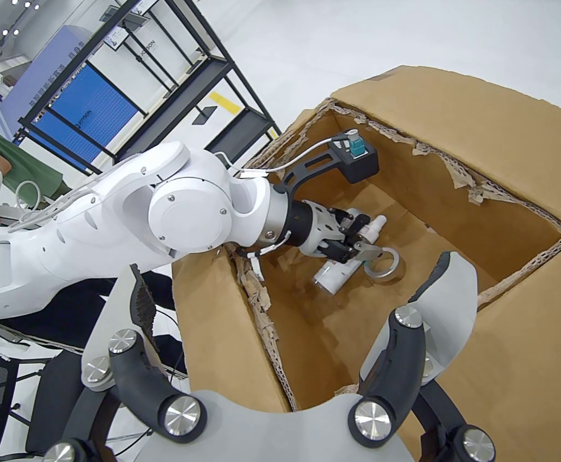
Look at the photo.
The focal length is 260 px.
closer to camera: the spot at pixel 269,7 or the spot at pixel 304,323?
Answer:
spot at pixel 304,323
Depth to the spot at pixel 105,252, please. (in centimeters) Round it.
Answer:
26
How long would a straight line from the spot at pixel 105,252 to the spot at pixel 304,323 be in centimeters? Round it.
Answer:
25
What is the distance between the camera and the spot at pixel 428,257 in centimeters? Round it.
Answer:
33
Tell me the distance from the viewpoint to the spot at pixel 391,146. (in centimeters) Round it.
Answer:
29
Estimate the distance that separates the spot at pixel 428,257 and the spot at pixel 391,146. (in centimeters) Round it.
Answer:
15
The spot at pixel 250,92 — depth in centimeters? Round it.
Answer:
119
